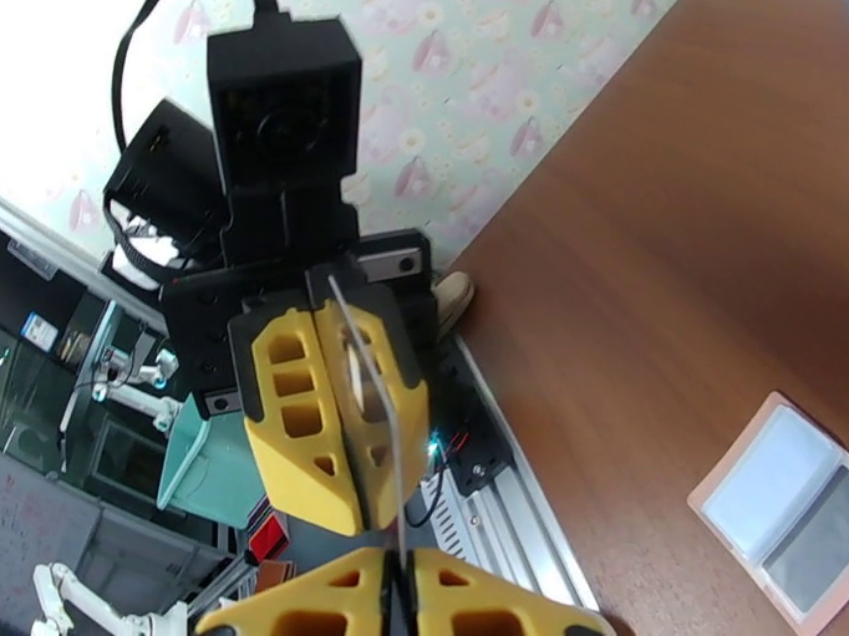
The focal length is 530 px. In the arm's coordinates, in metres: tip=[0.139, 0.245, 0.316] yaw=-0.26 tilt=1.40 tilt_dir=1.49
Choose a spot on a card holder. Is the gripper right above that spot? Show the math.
Card holder: at (798, 502)
Spot straight below the gripper: (426, 555)
Gap right in the image ≈ 0.053 m
Gap up in the image ≈ 0.059 m
Image right, in the arm's axes = (cos(yaw), sin(yaw)) = (cos(-0.26), sin(-0.26)) = (0.966, -0.257)
Image up, in the arm's axes = (-sin(yaw), cos(yaw)) = (0.257, 0.966)
Move = gap right · image right + gap up · image up = 0.053 · (0.966, -0.257) + 0.059 · (0.257, 0.966) = (0.066, 0.043) m
Target = tip + move = (0.139, 0.245) + (0.066, 0.043) = (0.205, 0.288) m
Length of the move = √(0.066² + 0.043²) = 0.079 m
Lined up (within 0.02 m)? 0.079 ≥ 0.02, so no
